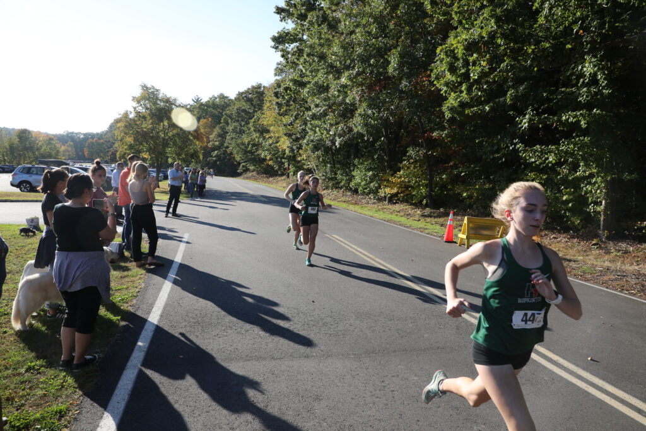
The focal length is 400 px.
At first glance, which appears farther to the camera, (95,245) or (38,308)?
(38,308)

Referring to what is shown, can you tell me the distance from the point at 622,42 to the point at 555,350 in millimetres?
10248

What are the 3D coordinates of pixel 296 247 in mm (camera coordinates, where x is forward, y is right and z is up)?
(10477, -688, -828)

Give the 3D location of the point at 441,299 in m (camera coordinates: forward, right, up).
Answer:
(6.66, 1.99, -1.40)

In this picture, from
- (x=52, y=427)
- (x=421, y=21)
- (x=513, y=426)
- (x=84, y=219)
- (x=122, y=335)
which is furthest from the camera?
(x=421, y=21)

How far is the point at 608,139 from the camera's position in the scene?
11672 mm

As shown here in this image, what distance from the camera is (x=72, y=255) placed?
3920 mm

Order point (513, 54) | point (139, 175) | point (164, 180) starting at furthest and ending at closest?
point (164, 180)
point (513, 54)
point (139, 175)

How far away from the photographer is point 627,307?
6.88m

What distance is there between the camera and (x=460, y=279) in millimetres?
7965

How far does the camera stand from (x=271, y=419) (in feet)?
10.8

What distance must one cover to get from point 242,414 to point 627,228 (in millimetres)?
14026

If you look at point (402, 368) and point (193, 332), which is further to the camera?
point (193, 332)

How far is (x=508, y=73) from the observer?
13352mm

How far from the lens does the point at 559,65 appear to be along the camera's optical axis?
12.9 metres

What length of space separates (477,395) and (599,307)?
5.25 metres

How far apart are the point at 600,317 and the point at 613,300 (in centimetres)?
145

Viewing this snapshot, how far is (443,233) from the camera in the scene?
15.0 meters

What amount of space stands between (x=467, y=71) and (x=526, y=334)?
14014 millimetres

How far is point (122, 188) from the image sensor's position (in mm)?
9109

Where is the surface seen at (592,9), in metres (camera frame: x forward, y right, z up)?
(10.73, 7.25, 5.55)

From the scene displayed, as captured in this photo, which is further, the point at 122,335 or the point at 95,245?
the point at 122,335

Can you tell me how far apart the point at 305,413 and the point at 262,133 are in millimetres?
61916
